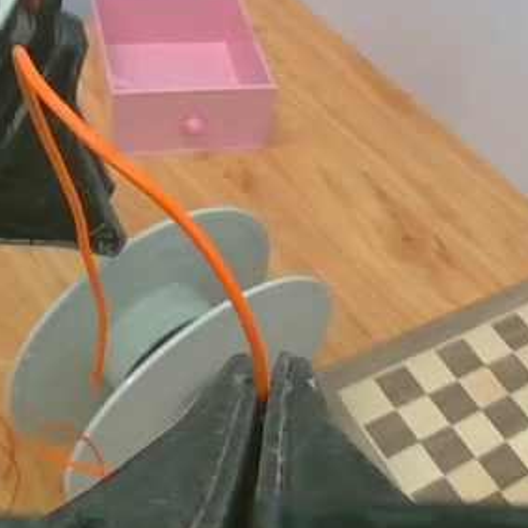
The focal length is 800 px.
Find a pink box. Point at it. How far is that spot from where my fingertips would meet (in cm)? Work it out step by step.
Where the fingertips would meet: at (257, 374), depth: about 14.9 cm
Pink box: at (190, 58), depth: about 84.8 cm
Forward = object depth - fingertip depth = 84.8 - 14.9 = 69.9 cm
Right of the fingertips: about -9.9 cm
Down from the fingertips: about -25.1 cm
Distance = sqrt(forward^2 + right^2 + down^2) = sqrt(69.9^2 + (-9.9)^2 + (-25.1)^2) = 74.9 cm
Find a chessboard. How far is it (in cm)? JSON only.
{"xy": [514, 408], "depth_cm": 61.8}
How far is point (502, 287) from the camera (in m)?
0.73
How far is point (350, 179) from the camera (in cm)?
78.4
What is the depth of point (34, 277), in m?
0.65
